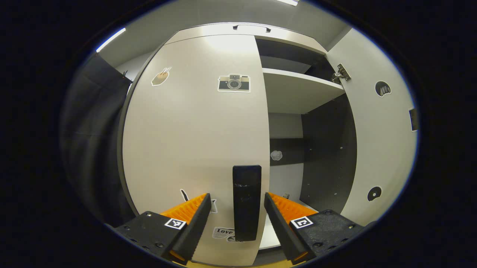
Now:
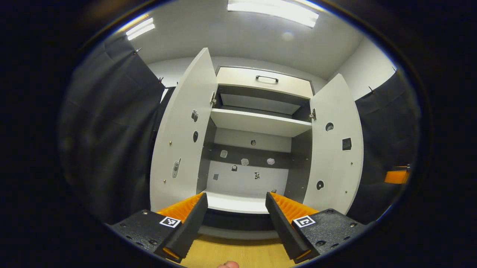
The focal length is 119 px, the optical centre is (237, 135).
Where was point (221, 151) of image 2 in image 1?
hidden
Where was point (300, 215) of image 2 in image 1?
on the gripper
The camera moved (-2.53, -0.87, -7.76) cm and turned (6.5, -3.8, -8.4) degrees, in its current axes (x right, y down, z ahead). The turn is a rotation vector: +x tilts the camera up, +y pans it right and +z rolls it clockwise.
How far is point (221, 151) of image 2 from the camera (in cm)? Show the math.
Same point in image 1: hidden, so can't triangulate
Depth by eye: about 30.5 cm
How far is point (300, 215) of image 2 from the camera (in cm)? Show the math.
Same point in image 1: it moves with the camera, so can't triangulate
Depth by eye: about 7.1 cm
